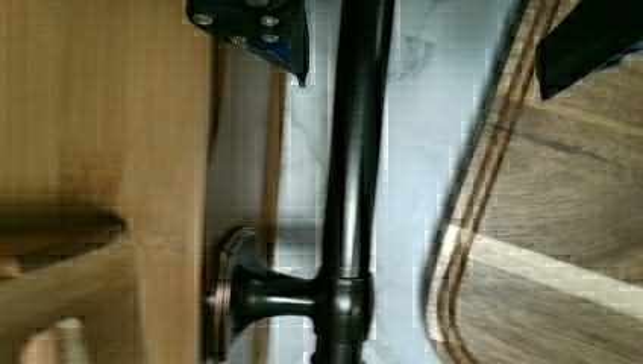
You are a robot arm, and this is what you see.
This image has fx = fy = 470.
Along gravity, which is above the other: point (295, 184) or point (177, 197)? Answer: point (177, 197)
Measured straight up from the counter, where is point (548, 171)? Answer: 1.5 cm
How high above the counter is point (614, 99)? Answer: 1.5 cm
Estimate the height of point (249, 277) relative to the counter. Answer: 8.4 cm
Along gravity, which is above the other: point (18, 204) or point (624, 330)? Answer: point (18, 204)
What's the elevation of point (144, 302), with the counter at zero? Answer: 12.5 cm
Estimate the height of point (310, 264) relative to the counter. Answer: 0.0 cm
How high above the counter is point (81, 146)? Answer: 12.4 cm
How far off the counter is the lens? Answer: 26.8 cm
